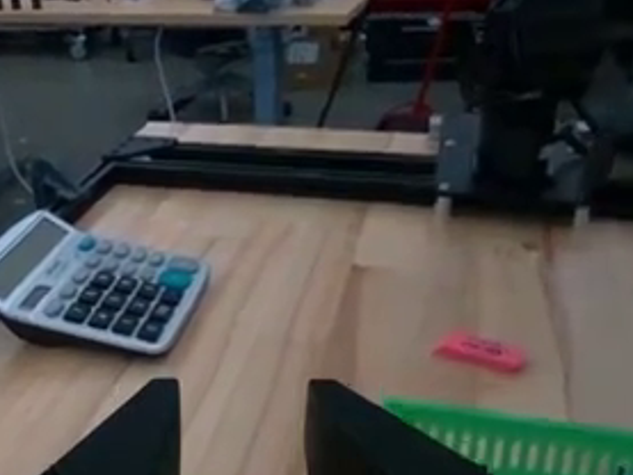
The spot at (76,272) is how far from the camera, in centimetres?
About 50 centimetres from the camera.
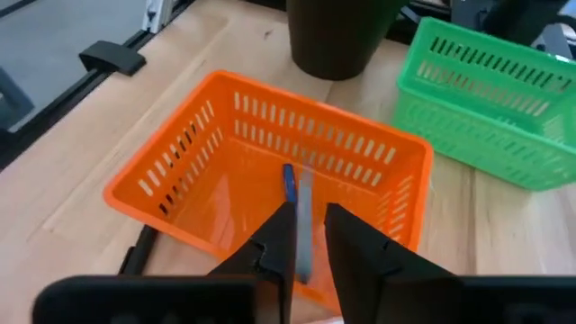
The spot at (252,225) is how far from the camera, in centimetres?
About 20 centimetres from the camera.
